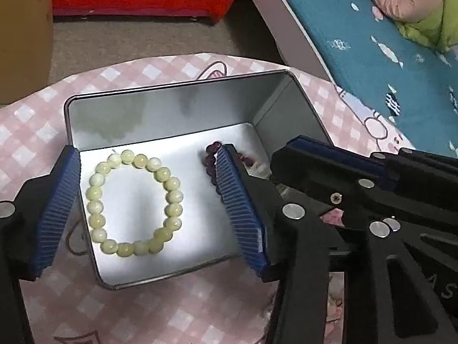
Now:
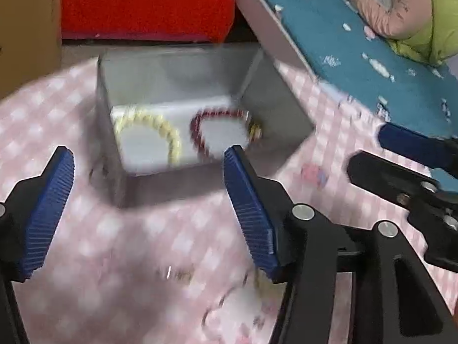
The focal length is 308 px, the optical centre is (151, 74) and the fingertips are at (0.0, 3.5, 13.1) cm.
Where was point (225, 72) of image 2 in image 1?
[238, 98]
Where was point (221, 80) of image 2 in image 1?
[233, 106]
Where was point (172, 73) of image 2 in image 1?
[171, 102]
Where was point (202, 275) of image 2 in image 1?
out of view
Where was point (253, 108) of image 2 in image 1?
[270, 143]
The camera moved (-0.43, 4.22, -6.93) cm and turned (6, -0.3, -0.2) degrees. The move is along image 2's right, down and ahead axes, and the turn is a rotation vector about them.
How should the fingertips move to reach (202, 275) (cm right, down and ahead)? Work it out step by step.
Same point in image 1: out of view, so can't triangulate
Depth ≈ 17.9 cm
Right of the camera ≈ 3.6 cm
Down from the camera ≈ 14.0 cm
Offset = (right, down, depth) − fingertips = (3.6, 14.0, 17.9) − (0.0, 3.5, 13.1) = (3.6, 10.5, 4.8) cm
Between the fingers? no
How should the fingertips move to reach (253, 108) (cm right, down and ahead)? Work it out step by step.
Same point in image 1: (270, 143)
Lens distortion: noticeable, but triangulation still works here
Corrected for the turn = (270, 143) rotated by (-6, 0.3, 0.2) degrees = (275, 178)
Parallax in y = 178 − 108 = 70 px
Pixels from centre = 178 − 74 = 104 px
Depth = (focal length × move down − pixels from centre × move ahead) ÷ parallax = (308 × 4.22 − 104 × (-6.93)) ÷ 70 = (1299.76 − (-720.72)) ÷ 70 = 2020.48 ÷ 70 = 28.9 cm
Right of the camera ≈ 10.0 cm
Down from the camera ≈ 3.4 cm
Offset = (right, down, depth) − fingertips = (10.0, 3.4, 28.9) − (0.0, 3.5, 13.1) = (10.0, -0.1, 15.8) cm
Between the fingers? no
